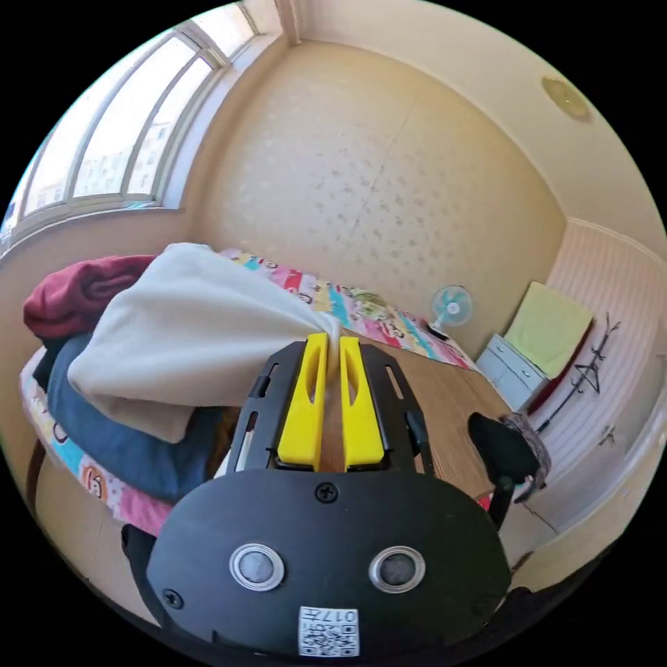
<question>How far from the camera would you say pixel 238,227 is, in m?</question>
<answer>1.52 m</answer>
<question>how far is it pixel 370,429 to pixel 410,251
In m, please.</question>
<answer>2.03 m</answer>
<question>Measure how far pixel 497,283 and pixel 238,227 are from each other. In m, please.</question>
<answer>2.97 m</answer>
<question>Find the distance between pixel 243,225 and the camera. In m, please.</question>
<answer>1.51 m</answer>
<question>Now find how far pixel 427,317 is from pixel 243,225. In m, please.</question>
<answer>2.14 m</answer>
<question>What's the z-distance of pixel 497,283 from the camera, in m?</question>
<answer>1.90 m</answer>
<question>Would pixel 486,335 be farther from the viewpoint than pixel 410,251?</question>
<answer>Yes</answer>
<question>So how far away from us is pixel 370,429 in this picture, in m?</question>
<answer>0.07 m</answer>
